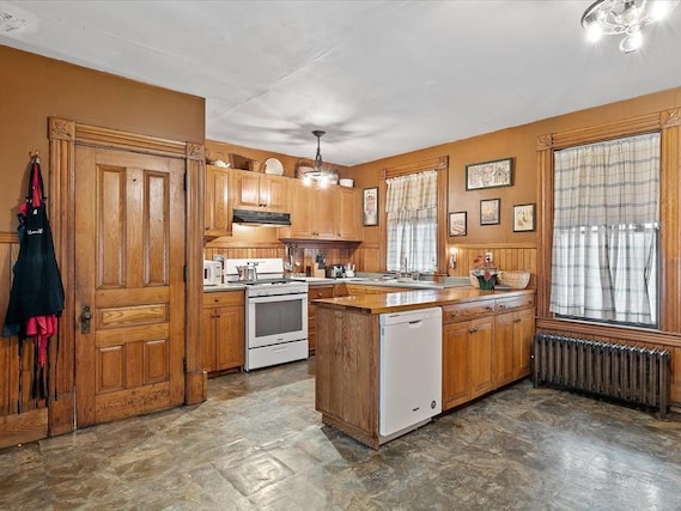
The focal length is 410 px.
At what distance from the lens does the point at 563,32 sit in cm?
259

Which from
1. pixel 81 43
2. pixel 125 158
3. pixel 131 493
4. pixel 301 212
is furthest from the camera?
pixel 301 212

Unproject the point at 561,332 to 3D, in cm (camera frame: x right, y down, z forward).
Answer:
(225, 78, 409)

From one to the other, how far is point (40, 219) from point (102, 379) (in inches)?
50.5

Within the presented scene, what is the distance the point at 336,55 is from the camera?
9.62ft

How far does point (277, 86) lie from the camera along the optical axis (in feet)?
11.5

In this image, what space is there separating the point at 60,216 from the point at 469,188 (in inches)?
162

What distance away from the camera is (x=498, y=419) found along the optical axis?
128 inches

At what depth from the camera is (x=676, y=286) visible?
3405 mm

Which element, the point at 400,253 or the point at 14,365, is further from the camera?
the point at 400,253

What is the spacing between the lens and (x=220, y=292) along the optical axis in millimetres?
4488

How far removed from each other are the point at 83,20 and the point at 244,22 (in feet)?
3.19

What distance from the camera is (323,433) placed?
3.01 meters

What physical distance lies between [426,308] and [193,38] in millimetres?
2443

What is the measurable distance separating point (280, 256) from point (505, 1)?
167 inches

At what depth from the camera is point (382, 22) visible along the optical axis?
2.50 meters

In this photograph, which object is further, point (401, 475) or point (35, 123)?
point (35, 123)

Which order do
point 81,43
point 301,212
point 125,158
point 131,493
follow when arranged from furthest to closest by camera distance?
point 301,212 > point 125,158 > point 81,43 > point 131,493

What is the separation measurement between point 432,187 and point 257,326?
112 inches

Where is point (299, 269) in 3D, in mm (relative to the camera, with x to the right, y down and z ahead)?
(-597, 213, 6104)

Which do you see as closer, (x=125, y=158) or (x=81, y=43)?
(x=81, y=43)

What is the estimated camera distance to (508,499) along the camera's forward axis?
219cm

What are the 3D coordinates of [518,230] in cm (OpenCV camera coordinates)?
(198, -28, 448)
